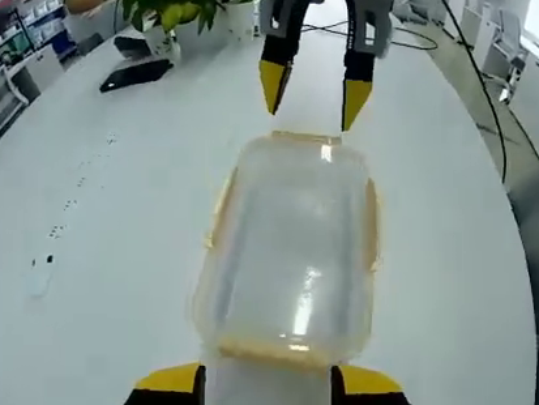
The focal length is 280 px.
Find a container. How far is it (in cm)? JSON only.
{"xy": [283, 291], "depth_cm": 23.2}
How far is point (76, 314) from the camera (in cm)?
22.6
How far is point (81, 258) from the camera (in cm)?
25.9
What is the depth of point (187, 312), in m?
0.226
